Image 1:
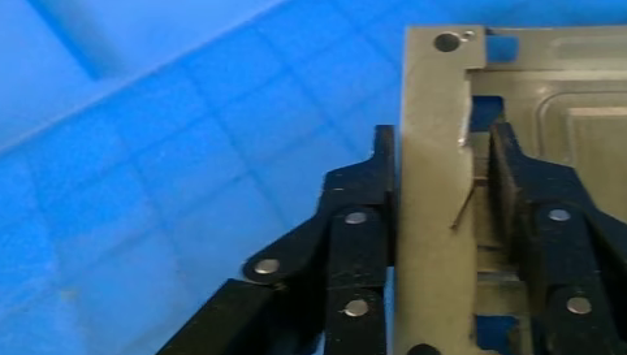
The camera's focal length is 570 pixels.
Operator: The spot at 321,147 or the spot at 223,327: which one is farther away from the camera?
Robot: spot at 321,147
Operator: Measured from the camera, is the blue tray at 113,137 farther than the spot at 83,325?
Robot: Yes
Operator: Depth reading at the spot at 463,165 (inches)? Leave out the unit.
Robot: 5.8
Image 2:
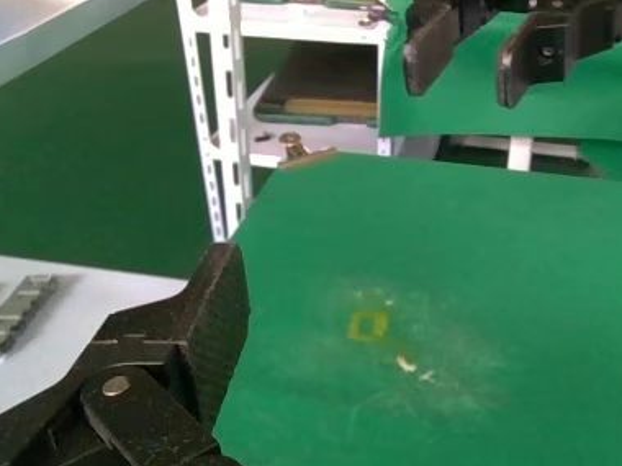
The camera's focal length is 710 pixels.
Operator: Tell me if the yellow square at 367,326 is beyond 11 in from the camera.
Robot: Yes
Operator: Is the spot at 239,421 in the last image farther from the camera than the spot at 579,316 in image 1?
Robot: Yes
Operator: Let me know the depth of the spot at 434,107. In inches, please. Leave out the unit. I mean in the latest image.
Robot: 49.7
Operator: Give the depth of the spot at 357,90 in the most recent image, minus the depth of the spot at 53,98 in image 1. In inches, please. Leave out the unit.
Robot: 56.2
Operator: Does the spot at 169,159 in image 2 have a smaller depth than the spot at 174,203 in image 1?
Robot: No
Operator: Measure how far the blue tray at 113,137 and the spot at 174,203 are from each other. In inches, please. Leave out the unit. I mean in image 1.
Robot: 1.9
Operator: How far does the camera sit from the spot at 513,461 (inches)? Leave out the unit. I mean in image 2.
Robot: 18.1
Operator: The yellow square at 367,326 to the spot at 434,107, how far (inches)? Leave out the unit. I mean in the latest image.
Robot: 30.4
